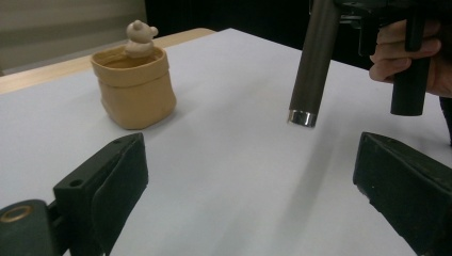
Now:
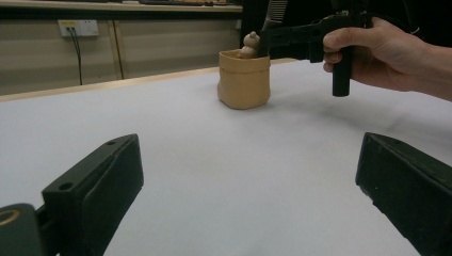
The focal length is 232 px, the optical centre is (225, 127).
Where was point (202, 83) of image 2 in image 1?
[84, 88]
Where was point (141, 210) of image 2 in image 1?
out of view
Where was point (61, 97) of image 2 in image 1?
out of view
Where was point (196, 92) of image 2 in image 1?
[76, 105]
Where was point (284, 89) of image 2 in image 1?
[195, 82]
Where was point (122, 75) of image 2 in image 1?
out of view
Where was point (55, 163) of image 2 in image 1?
out of view
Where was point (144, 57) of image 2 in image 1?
[14, 25]
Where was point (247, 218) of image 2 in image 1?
out of view
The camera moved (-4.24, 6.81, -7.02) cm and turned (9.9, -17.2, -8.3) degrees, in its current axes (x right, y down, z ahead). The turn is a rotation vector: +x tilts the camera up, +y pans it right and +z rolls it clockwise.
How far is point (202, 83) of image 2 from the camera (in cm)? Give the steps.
Same point in image 1: (84, 88)
Lens distortion: small
Corrected for the turn = (84, 88) rotated by (-9.9, 17.2, 8.3) degrees = (171, 118)
Shift in y = 118 - 83 = 35 px
Pixels from centre = 118 - 127 = -9 px
Depth = (focal length * move down - pixels from centre * move ahead) / shift = (232 * 6.81 - (-9) * (-7.02)) / 35 = (1579.92 - 63.18) / 35 = 1516.74 / 35 = 43.3 cm
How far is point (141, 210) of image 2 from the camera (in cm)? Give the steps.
Same point in image 1: out of view, so can't triangulate
Depth: about 18.2 cm
